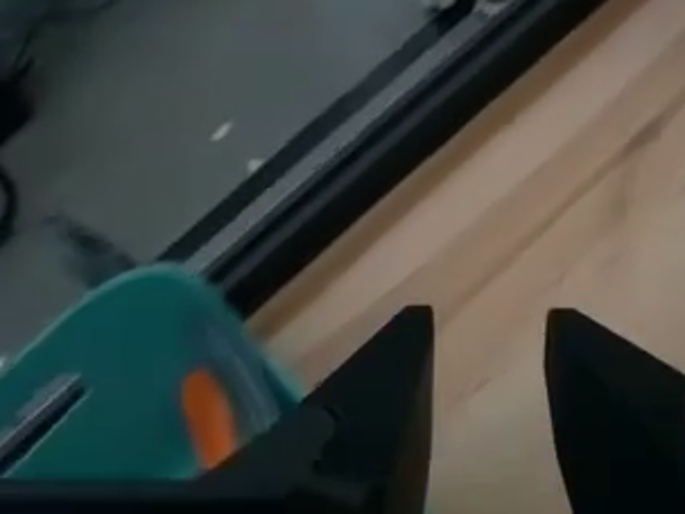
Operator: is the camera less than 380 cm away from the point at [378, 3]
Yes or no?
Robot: Yes
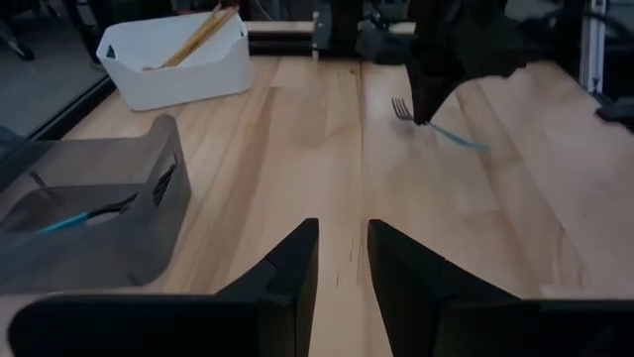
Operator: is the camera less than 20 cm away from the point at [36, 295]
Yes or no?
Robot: No
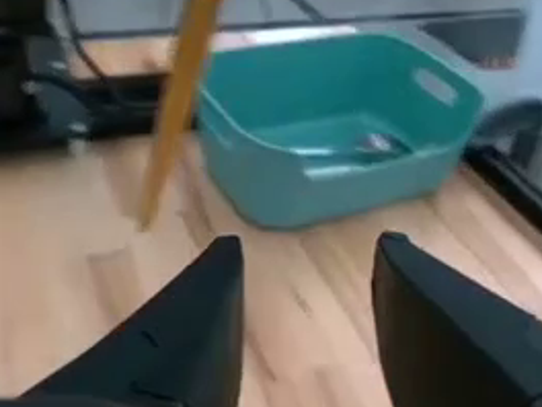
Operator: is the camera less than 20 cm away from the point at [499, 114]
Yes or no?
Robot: No
